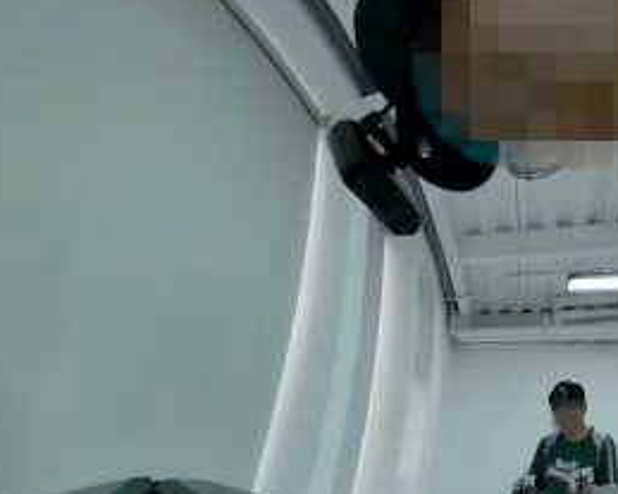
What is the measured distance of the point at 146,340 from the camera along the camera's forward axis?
2.473 ft

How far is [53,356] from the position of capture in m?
0.537

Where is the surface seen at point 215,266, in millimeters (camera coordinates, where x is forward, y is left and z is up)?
(1017, 260, -51)

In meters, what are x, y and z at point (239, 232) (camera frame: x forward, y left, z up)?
(1.145, 0.213, 0.048)

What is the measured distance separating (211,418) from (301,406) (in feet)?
1.296

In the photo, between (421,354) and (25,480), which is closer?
(25,480)

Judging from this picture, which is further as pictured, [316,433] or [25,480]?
[316,433]

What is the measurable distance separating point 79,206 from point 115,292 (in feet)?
0.673

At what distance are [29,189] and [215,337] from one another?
637 mm

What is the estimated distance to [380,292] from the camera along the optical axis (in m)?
2.441

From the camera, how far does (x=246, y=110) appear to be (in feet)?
4.236

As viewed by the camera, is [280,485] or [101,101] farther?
[280,485]

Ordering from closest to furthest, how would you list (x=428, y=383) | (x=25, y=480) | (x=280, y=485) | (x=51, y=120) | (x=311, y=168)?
1. (x=25, y=480)
2. (x=51, y=120)
3. (x=280, y=485)
4. (x=311, y=168)
5. (x=428, y=383)

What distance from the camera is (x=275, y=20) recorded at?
1462 millimetres

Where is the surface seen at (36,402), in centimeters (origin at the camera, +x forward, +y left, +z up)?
(48.7, 48.3, -28.3)

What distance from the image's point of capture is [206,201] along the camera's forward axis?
101.5 centimetres

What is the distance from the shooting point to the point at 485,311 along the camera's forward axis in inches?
173.00

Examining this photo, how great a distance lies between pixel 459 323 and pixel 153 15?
4.247 metres

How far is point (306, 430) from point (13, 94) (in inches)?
50.30

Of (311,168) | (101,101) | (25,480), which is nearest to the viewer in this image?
(25,480)

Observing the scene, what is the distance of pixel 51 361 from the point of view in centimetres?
53.0

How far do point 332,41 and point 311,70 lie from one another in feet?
0.616

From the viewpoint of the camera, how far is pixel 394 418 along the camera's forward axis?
2058 mm
